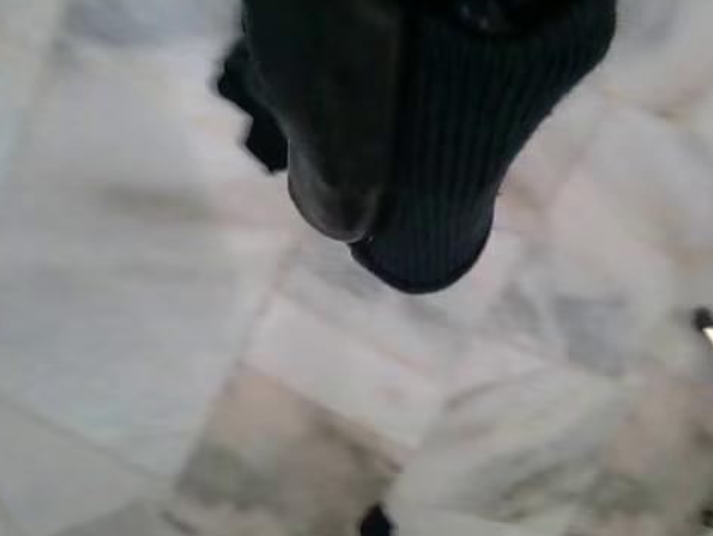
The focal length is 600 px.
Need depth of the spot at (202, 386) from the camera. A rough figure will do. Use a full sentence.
The spot at (202, 386) lies at roughly 829 mm from the camera.
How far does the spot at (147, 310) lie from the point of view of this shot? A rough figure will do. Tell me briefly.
The scene depth at the spot at (147, 310) is 782 mm.
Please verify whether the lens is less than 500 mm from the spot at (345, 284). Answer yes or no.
No
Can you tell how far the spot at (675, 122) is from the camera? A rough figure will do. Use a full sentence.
The distance from the camera to the spot at (675, 122) is 775 mm.
